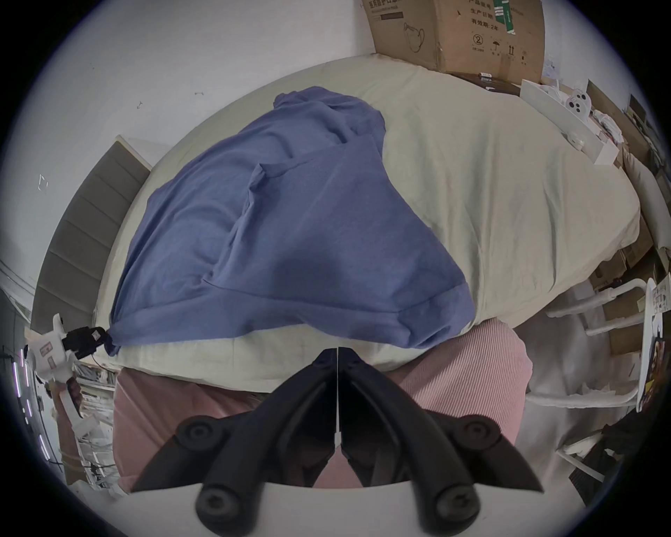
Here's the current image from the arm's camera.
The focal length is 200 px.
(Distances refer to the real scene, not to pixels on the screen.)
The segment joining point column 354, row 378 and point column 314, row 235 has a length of 12.9 centimeters.
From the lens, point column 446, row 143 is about 19.7 centimeters away.
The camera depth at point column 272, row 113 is 30.5 centimeters.
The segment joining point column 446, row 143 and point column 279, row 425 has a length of 30.3 centimeters.
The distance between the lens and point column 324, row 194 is 19.3 centimeters.
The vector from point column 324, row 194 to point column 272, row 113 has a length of 28.3 centimeters.
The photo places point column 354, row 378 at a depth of 7.6 centimeters.
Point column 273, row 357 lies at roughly 15.5 centimeters from the camera.
